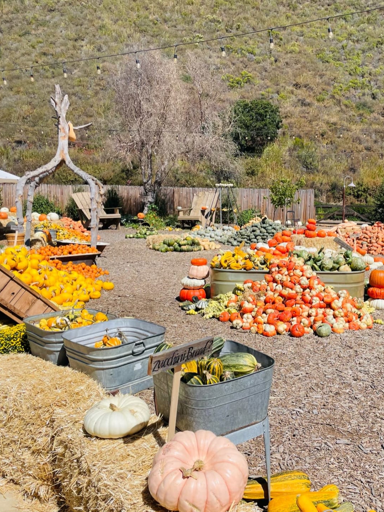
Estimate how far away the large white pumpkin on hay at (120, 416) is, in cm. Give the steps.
Opposite edges: (83, 427), (148, 408)
Real span ~ 39.2 cm
Span in the image = sqrt((148 - 83)**2 + (427 - 408)**2) = 68 px
Focal length ~ 490 px
Distance = focal length * real span / span in the image = 490 * 39.2 / 68 = 282.5 cm
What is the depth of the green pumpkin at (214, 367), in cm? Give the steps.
Opposite edges: (217, 357), (218, 380)
Real span ~ 14.2 cm
Span in the image = sqrt((218 - 217)**2 + (380 - 357)**2) = 23 px
Distance = focal length * real span / span in the image = 490 * 14.2 / 23 = 302.5 cm
